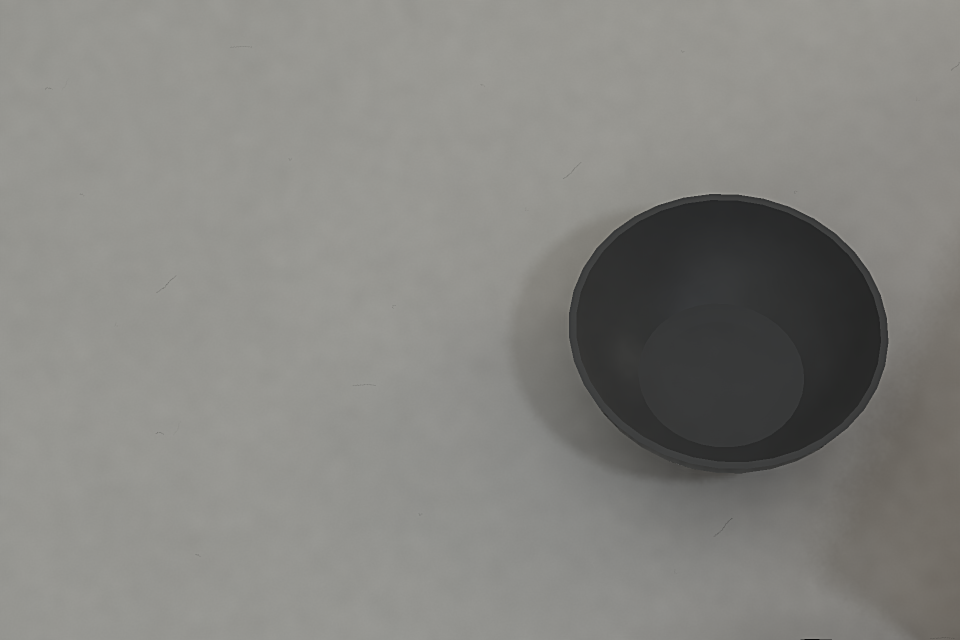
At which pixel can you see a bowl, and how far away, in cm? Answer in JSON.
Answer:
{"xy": [728, 332], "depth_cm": 124.7}

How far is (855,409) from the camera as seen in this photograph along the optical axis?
118.4 cm

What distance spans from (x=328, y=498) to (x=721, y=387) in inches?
6.65

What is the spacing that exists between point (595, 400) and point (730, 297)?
9.9 cm

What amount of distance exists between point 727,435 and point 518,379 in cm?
9.0

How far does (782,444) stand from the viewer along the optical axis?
1.211 metres

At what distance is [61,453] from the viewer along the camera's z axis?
4.004 ft

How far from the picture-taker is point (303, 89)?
1314mm

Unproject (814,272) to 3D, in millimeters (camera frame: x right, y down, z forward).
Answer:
(139, -20, 1238)

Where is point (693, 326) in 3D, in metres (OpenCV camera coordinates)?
(0.089, 0.003, 1.248)

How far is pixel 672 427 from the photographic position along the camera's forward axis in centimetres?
122.3

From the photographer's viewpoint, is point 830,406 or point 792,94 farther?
point 792,94

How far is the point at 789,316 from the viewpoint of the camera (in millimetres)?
1246

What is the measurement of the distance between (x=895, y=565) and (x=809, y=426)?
0.066 metres

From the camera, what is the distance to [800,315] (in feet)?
4.081

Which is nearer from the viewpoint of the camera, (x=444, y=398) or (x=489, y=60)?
(x=444, y=398)

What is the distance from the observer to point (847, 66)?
4.338ft
